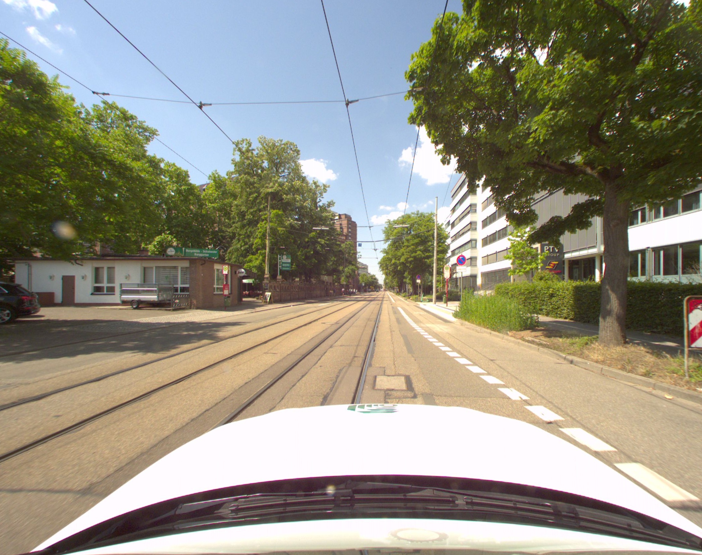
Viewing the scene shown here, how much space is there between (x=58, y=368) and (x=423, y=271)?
1448 inches

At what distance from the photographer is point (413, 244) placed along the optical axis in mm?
38772

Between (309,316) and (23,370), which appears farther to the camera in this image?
(309,316)

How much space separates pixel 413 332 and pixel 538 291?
33.0ft

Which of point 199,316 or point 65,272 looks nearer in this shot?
point 199,316

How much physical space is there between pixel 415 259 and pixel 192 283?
25.3 m

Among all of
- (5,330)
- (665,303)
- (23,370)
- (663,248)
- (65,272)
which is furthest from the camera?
(65,272)

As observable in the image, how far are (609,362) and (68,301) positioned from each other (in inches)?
1152

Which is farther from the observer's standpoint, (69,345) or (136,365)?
(69,345)

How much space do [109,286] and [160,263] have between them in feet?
13.2

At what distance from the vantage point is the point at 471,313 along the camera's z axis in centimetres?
1369

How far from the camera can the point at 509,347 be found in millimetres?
8483

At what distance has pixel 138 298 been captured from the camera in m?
19.8

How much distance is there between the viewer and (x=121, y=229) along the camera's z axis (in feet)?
89.2

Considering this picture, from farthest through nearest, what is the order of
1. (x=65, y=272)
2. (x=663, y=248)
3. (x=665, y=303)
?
(x=65, y=272) → (x=663, y=248) → (x=665, y=303)

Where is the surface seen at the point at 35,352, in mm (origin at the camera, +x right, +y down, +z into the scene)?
(-7865, 1860, 8142)

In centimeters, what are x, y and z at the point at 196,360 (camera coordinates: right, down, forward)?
(-329, 176, 677)

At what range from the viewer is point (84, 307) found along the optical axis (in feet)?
68.2

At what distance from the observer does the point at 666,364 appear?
16.8ft

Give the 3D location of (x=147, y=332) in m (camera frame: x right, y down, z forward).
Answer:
(-7.26, 1.97, 11.49)

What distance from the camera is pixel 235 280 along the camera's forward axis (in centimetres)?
2649

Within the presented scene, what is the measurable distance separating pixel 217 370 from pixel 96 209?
12.1 metres

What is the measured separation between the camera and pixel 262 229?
116 ft
